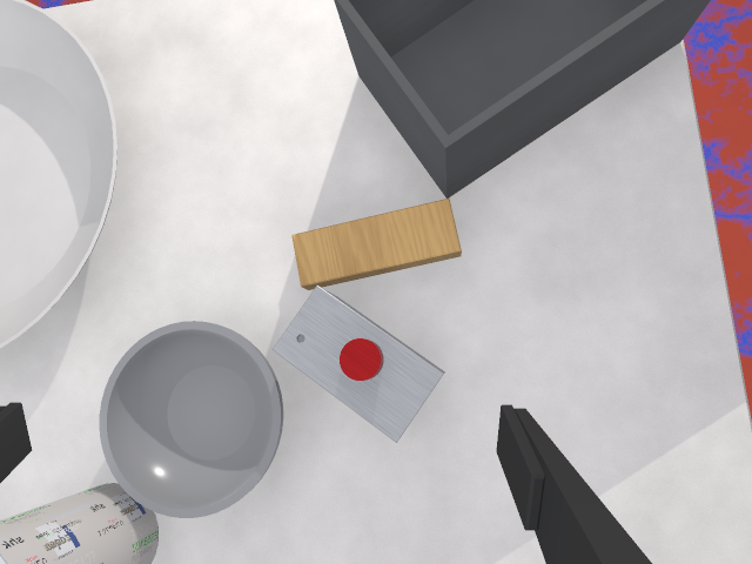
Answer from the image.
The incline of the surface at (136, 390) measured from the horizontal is 53 degrees.
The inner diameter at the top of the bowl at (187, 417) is 10.6cm.
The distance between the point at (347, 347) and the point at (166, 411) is 15.5cm.
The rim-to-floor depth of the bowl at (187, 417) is 3.2cm.
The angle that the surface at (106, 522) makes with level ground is 90 degrees.
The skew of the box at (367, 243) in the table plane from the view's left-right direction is 11 degrees.
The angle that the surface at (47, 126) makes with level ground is 0 degrees.
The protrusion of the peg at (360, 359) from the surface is 1.2cm.
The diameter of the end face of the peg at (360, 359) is 2.2cm.
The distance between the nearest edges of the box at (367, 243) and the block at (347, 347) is 0.8cm.
